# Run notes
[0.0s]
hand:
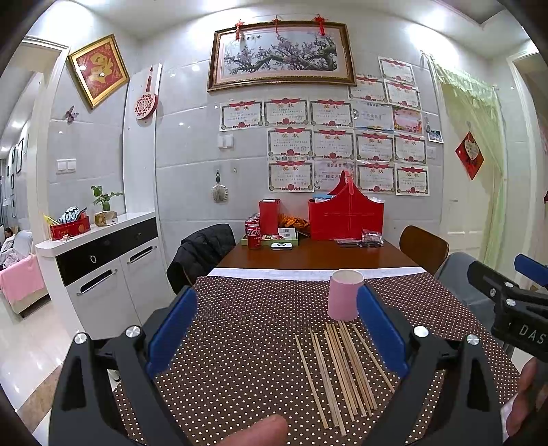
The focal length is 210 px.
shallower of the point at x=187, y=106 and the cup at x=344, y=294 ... The cup at x=344, y=294.
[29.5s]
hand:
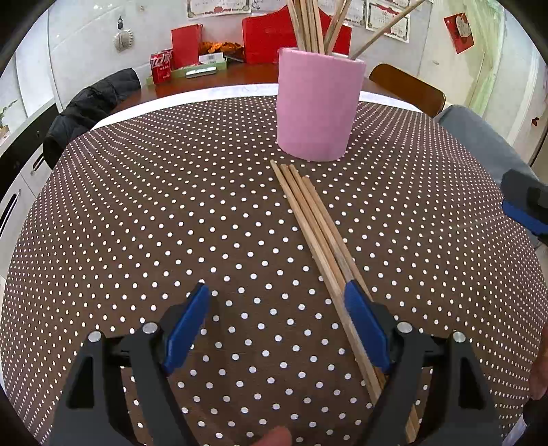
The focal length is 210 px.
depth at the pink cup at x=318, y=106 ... 15.8 centimeters.
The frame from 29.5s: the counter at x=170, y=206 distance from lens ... 16.2 centimeters.
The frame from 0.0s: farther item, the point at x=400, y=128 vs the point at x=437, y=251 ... The point at x=400, y=128.
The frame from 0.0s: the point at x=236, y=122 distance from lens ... 118.0 centimeters.
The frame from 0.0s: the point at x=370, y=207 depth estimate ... 103.2 centimeters.
